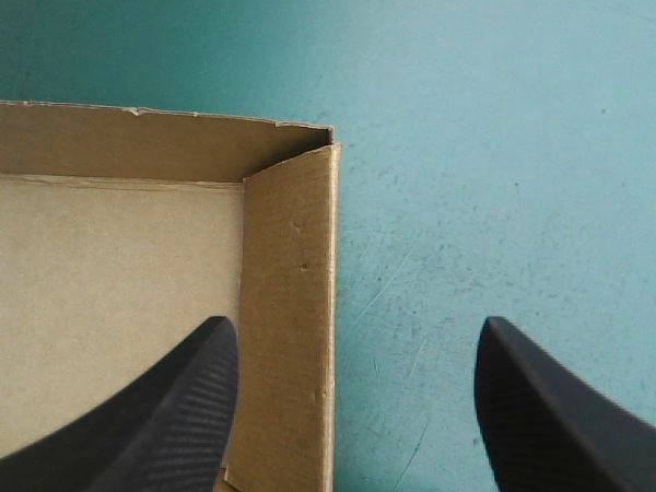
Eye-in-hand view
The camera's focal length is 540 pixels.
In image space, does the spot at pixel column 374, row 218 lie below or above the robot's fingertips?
above
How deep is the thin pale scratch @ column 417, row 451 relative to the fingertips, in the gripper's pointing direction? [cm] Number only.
15.9
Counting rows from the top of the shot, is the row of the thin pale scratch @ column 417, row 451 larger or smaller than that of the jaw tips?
larger
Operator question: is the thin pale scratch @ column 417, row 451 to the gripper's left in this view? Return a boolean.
false
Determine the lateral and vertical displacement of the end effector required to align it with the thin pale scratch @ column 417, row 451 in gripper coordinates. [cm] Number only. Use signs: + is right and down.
4.1, 18.3
